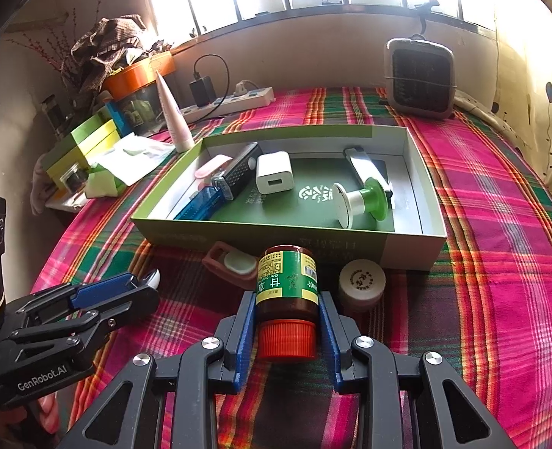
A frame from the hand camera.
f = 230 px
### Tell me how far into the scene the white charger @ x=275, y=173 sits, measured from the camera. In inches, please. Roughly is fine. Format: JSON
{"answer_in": 8}

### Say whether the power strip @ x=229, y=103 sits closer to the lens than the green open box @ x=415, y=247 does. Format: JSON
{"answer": false}

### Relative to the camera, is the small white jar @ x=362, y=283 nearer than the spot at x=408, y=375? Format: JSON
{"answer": false}

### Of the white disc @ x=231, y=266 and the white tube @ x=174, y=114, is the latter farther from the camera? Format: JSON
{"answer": true}

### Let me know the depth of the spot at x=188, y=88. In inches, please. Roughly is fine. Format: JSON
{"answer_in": 24}

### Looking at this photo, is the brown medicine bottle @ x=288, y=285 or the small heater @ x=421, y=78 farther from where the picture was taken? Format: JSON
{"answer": "small heater"}

